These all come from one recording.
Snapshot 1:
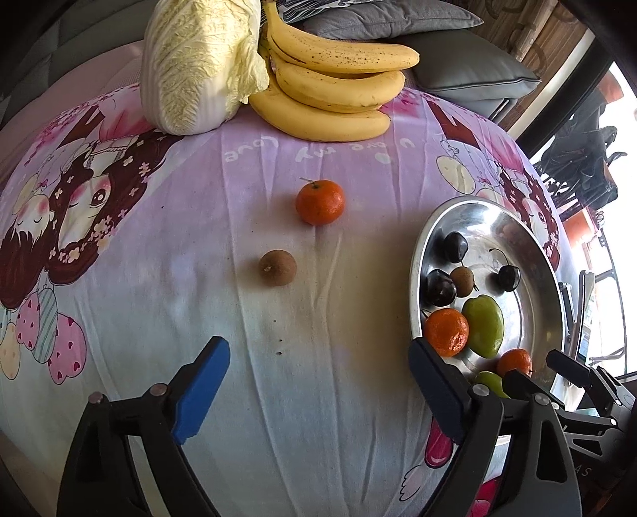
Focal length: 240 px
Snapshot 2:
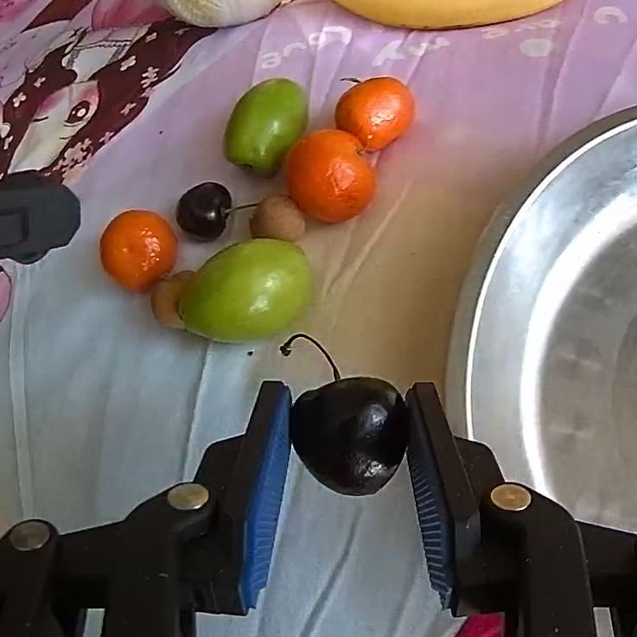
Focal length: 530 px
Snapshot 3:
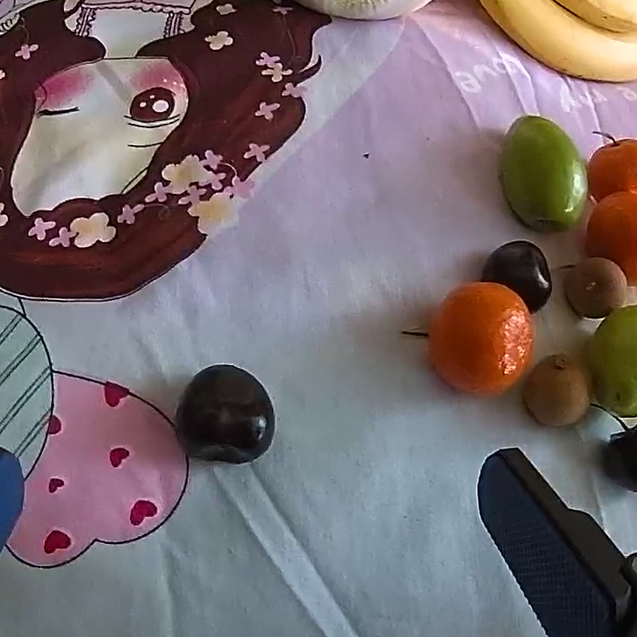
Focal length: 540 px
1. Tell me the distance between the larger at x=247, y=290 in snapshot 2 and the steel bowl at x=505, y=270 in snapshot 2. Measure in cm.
9.3 cm
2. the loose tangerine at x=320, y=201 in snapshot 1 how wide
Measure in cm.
3.7 cm
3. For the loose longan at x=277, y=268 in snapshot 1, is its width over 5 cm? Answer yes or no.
no
